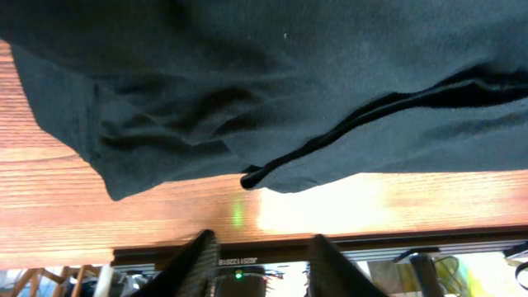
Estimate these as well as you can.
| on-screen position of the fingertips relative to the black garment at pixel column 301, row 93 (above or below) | below |
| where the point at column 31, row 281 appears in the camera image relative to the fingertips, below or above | below |
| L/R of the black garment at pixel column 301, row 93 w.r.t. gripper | right |
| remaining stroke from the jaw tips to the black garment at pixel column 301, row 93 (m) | 0.053 |
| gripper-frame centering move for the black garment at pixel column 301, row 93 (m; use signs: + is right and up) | [0.018, 0.040] |
